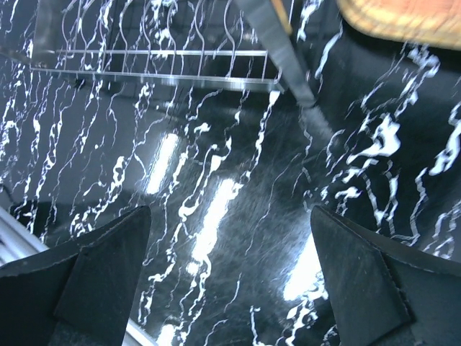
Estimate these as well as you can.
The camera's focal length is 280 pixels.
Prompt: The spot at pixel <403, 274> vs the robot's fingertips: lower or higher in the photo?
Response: lower

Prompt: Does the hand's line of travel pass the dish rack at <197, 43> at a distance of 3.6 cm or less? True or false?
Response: false

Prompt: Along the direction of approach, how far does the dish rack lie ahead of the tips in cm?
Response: about 29.0 cm

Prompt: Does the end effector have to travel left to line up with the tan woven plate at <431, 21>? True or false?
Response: false

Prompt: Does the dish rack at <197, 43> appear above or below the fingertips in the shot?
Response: above

